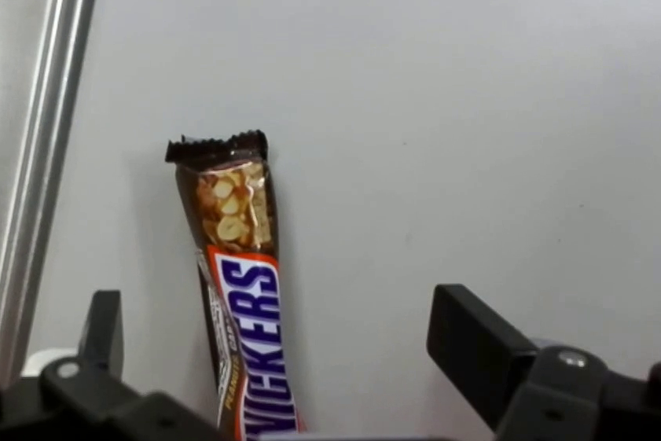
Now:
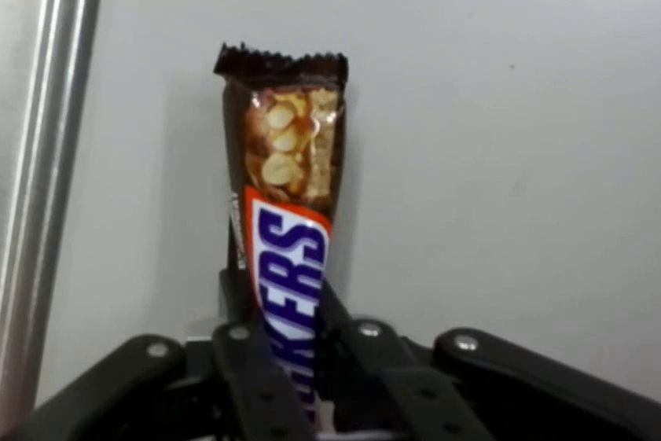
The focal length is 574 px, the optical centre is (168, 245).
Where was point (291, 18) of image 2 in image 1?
[229, 103]
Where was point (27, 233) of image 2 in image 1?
[15, 262]
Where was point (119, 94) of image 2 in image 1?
[92, 156]
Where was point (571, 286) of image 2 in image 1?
hidden
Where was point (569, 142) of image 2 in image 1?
[446, 207]
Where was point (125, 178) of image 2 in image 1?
[95, 221]
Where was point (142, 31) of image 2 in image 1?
[112, 108]
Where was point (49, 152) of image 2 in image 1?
[35, 200]
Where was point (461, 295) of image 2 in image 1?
[362, 323]
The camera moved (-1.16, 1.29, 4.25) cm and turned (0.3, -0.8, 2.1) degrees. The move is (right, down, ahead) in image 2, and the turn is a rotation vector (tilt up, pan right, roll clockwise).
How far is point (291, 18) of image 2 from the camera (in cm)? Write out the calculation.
Same point in image 1: (229, 103)
Lens distortion: small
With the camera's turn undone = (229, 103) rotated by (-0.3, 0.8, -2.1) degrees = (232, 104)
Parallax in y = 104 − 18 = 86 px
Pixels from centre = 104 − 245 = -141 px
Depth = (focal length × move down − pixels from centre × move ahead) / parallax = (574 × 1.29 − (-141) × 4.25) / 86 = (740.46 − (-599.25)) / 86 = 1339.71 / 86 = 15.6 cm
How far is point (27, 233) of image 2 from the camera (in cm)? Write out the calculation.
Same point in image 1: (15, 262)
Lens distortion: small
With the camera's turn undone = (15, 262) rotated by (-0.3, 0.8, -2.1) degrees = (24, 270)
Parallax in y = 270 − 233 = 37 px
Pixels from centre = 270 − 245 = 25 px
Depth = (focal length × move down − pixels from centre × move ahead) / parallax = (574 × 1.29 − 25 × 4.25) / 37 = (740.46 − 106.25) / 37 = 634.21 / 37 = 17.1 cm
